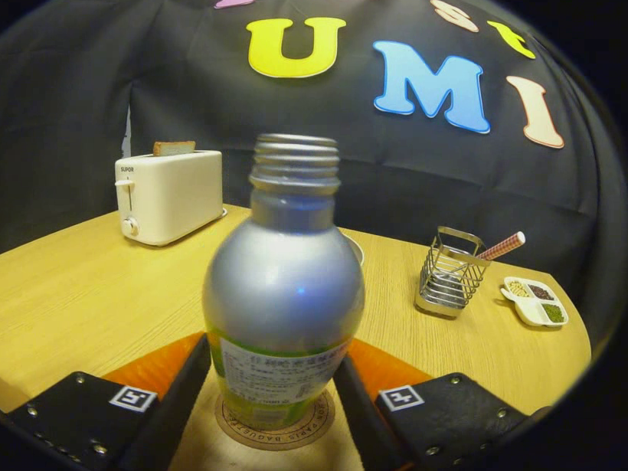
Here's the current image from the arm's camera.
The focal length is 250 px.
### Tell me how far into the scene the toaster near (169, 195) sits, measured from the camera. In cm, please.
Around 36.7cm.

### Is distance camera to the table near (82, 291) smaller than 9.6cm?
No.

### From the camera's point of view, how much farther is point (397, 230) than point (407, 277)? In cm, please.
Around 27.0cm.

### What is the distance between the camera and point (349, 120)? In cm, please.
Around 58.1cm.

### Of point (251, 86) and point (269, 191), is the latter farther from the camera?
No.

